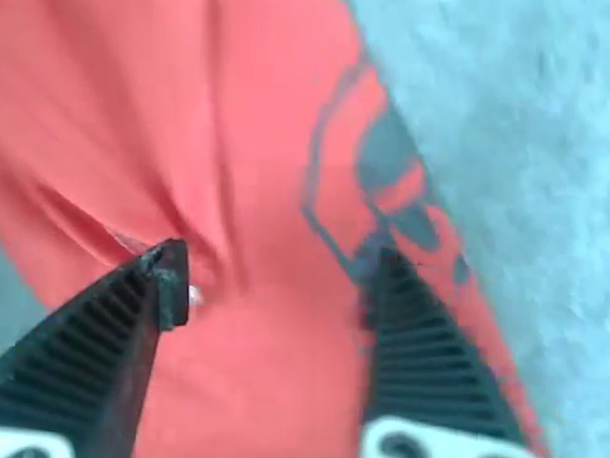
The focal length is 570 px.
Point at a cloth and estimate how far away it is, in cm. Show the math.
Pixel: (120, 48)
Edges: (36, 292), (365, 58)
Size in pixels = √((365 - 36)² + (292 - 58)²) = 404 px
Physical size ≈ 13.1 cm
Distance = focal length × physical size / size in pixels = 570 × 13.1 / 404 = 18.5 cm
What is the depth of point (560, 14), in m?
0.178
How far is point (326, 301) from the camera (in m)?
0.200
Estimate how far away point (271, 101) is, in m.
0.177
